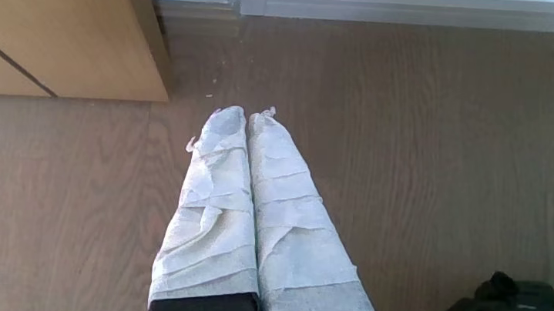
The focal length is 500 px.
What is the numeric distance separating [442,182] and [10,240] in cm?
59.6

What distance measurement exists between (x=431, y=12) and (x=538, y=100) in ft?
0.640

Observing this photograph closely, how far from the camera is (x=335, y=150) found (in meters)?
0.718

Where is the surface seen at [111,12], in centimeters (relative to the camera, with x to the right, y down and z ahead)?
(-13.3, -11.6, 38.9)

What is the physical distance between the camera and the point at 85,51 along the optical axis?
1.571 ft

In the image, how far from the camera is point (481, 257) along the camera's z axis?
2.369ft

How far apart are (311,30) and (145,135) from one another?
0.282 meters

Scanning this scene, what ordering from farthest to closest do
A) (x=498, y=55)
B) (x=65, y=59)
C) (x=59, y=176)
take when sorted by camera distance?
1. (x=498, y=55)
2. (x=59, y=176)
3. (x=65, y=59)

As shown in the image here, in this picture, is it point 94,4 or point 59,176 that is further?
point 59,176

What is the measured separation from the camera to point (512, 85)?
2.505 feet

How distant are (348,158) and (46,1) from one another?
0.463 metres

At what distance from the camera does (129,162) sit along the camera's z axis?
67.7cm

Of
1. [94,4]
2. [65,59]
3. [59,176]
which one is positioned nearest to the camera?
[94,4]

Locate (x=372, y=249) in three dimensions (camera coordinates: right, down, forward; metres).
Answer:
(0.125, 0.126, 0.705)

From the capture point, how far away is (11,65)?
51.5 centimetres

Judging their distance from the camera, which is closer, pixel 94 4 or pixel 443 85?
pixel 94 4

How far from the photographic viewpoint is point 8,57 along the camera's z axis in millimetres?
496

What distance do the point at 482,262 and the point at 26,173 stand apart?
2.067ft

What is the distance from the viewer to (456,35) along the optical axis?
0.765 m

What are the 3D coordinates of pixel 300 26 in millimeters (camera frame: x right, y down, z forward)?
(32, -186, 738)

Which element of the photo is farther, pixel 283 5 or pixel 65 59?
pixel 283 5

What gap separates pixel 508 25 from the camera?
0.764m

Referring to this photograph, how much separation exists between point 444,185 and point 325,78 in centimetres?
21.7
